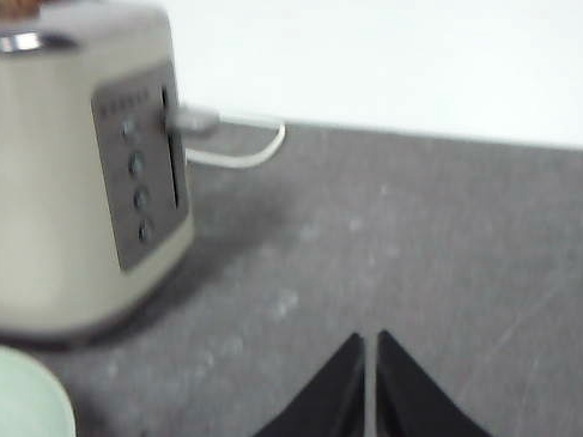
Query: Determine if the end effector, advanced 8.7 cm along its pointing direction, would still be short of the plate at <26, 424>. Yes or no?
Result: Yes.
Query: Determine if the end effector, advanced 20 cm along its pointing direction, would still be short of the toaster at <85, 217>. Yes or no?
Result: No.
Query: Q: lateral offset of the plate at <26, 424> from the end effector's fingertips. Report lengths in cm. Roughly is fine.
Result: Left 17 cm.
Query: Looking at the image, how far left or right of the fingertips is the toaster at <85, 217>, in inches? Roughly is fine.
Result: Left 6 in.
